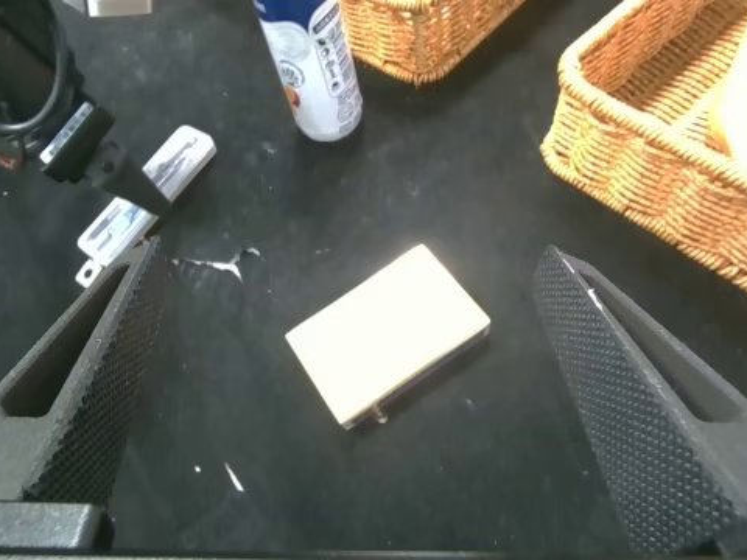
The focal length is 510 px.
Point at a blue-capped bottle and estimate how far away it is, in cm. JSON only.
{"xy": [335, 95], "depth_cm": 33.7}
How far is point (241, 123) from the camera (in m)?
0.41
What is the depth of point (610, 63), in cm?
29.5
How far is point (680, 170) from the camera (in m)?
0.24
